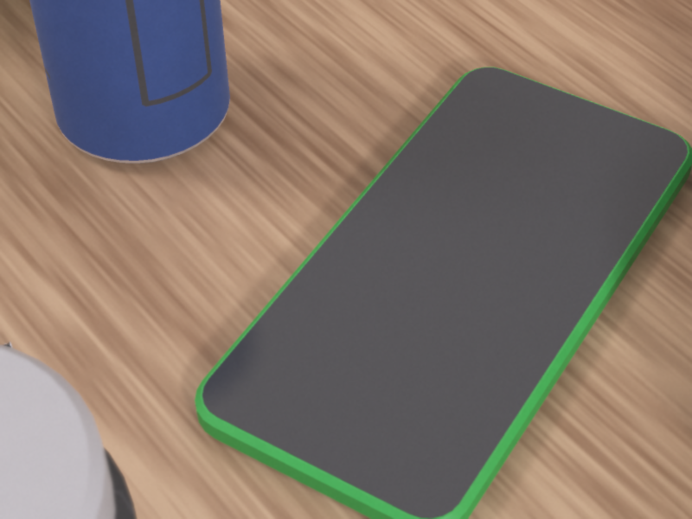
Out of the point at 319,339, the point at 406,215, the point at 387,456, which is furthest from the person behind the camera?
the point at 406,215

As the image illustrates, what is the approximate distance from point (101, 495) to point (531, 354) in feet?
0.58

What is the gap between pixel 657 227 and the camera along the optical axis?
409mm

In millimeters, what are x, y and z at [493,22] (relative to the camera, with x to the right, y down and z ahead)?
(48, -77, 472)

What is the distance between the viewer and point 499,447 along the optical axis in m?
0.35

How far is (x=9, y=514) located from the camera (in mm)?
208

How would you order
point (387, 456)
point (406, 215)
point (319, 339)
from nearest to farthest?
point (387, 456) → point (319, 339) → point (406, 215)

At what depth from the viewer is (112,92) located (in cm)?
40.5

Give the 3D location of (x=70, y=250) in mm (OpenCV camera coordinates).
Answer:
(-77, -3, 407)

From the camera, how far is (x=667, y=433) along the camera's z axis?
36.1cm

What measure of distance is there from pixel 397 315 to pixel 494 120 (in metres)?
0.08

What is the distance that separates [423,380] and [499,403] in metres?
0.02

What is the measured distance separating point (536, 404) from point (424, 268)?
51 millimetres

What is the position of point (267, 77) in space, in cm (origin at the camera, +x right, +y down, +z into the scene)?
(-2.5, -5.7, 45.6)

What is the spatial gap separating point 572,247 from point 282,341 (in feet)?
0.27

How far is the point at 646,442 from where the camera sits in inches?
14.14

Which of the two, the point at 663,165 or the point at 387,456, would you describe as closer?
the point at 387,456

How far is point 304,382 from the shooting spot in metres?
0.36

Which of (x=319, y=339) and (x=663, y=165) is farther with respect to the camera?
(x=663, y=165)

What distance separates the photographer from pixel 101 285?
39.8cm

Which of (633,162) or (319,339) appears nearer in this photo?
(319,339)

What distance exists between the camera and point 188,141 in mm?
425
